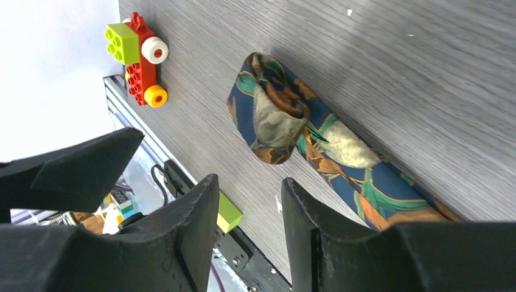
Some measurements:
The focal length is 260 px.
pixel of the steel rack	Not in this picture.
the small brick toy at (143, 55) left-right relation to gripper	Left.
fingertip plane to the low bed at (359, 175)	Low bed not found.
